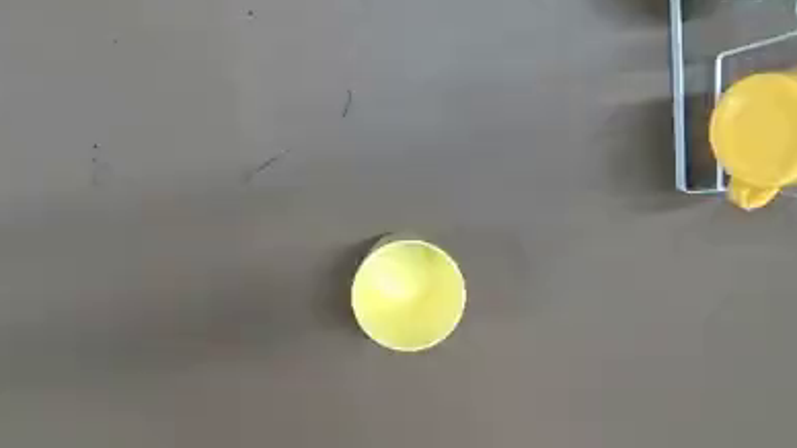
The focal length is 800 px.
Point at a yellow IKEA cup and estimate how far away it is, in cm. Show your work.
Pixel: (409, 288)
Opposite edges: (352, 293), (465, 293)
Apparent span = 465 − 352 = 113 px
Physical span ≈ 7.7 cm
Depth = focal length × physical span ÷ apparent span = 800 × 7.7 ÷ 113 = 54.5 cm
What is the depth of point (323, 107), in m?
0.597
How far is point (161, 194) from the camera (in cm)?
60.9
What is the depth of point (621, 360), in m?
0.622
